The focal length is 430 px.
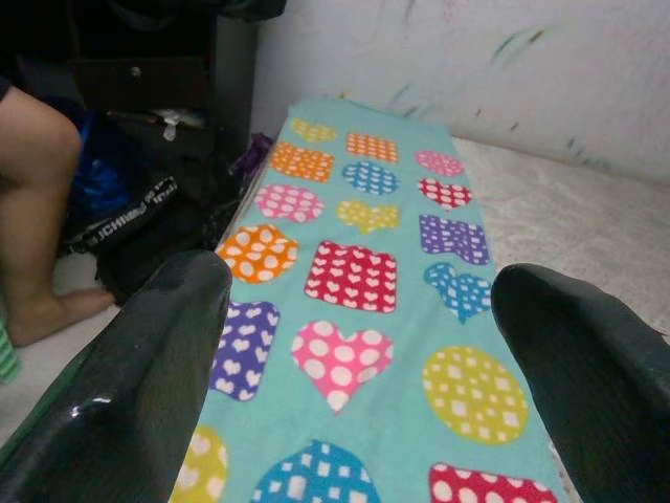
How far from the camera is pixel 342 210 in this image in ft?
2.558

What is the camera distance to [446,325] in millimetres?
595

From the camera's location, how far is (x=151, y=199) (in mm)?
1029

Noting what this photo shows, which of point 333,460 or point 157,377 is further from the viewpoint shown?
point 333,460

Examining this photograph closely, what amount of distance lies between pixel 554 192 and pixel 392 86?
0.534m

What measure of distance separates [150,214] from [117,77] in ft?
1.010

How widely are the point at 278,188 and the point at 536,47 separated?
0.856m

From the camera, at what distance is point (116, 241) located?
1.020m

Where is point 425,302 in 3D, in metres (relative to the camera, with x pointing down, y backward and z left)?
(0.077, -0.624, -0.124)

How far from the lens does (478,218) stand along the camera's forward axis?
2.874 feet

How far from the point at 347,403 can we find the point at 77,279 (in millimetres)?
876

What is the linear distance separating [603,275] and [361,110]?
2.463 ft

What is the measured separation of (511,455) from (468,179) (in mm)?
694

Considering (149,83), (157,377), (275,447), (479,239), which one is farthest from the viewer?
(149,83)

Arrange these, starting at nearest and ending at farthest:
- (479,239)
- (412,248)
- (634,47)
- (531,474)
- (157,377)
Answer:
(157,377)
(531,474)
(412,248)
(479,239)
(634,47)

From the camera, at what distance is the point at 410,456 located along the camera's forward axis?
429mm

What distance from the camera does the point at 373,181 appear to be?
89.4 cm

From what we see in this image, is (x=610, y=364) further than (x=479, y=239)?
No

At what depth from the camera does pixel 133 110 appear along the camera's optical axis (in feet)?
3.030

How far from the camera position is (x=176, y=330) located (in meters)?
0.068

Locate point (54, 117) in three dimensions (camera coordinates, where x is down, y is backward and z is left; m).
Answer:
(-0.216, -0.687, 0.468)

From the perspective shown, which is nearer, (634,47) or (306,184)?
(306,184)

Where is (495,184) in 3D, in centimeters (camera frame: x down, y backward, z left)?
(-16.1, -104.5, -38.2)
